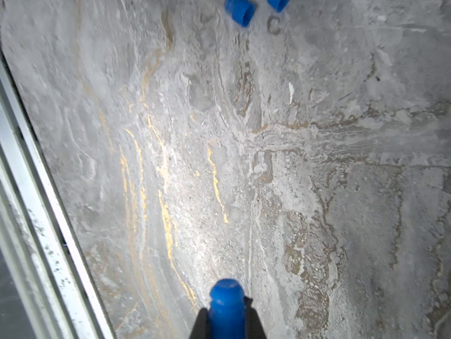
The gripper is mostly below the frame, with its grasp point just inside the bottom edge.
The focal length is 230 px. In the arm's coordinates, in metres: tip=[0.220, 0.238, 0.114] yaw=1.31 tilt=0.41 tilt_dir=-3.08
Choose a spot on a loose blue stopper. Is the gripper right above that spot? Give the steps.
Loose blue stopper: at (226, 321)
Where the gripper would land: (235, 324)
Gap right in the image: about -0.002 m
Gap up in the image: about 0.008 m
Image right, in the arm's axes = (cos(yaw), sin(yaw)) = (cos(1.31), sin(1.31)) = (0.258, 0.966)
Image up, in the arm's axes = (-sin(yaw), cos(yaw)) = (-0.966, 0.258)
Move = gap right * image right + gap up * image up = -0.002 * (0.258, 0.966) + 0.008 * (-0.966, 0.258) = (-0.008, 0.000) m
New position = tip + move = (0.220, 0.238) + (-0.008, 0.000) = (0.212, 0.238) m
Distance to move = sqrt((-0.008)^2 + 0.000^2) = 0.008 m
Lined up (within 0.02 m)? 0.008 < 0.02, so yes
